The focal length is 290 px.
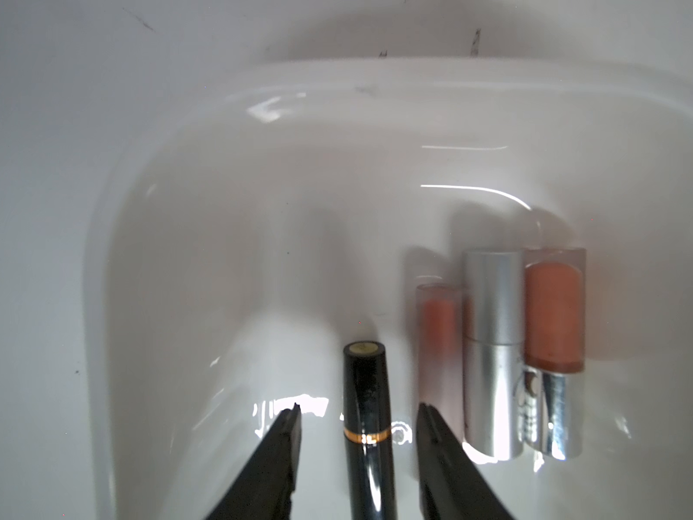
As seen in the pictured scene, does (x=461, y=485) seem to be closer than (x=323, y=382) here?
Yes

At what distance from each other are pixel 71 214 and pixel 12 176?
0.104 ft

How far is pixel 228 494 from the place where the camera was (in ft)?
0.209

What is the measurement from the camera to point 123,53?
0.131m

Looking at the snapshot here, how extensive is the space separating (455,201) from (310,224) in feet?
0.204

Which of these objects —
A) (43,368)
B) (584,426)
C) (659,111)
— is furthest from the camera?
(43,368)

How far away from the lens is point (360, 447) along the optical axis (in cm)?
11.5

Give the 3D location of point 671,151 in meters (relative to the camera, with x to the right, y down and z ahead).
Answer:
(0.075, -0.023, 0.064)

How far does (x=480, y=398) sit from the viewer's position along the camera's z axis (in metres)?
0.112

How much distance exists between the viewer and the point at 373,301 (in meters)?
0.129

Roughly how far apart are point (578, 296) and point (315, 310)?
104mm

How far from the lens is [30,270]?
0.145 meters

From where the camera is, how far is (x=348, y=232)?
0.416 ft

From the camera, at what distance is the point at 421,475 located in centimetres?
9.5

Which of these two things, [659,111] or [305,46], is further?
[305,46]

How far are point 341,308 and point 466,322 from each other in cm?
5.3

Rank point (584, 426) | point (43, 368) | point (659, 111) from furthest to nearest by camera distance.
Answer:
point (43, 368), point (584, 426), point (659, 111)

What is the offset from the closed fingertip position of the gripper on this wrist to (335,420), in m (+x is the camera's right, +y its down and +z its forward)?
(-0.009, 0.021, 0.041)

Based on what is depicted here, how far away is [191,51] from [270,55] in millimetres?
35

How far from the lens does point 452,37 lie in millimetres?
119

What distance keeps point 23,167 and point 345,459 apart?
195 millimetres

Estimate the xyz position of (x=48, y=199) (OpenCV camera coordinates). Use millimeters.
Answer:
(-137, -26, 141)

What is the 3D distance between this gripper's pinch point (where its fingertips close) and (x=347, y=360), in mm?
25

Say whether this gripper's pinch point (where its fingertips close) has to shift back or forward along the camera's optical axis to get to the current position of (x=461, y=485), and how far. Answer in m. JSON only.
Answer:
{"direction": "back", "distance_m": 0.033}

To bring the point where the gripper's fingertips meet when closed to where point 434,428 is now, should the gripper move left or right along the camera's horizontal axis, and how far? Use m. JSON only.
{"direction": "right", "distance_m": 0.020}

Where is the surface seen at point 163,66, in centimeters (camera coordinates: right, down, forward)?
(-8.0, -8.0, 13.0)
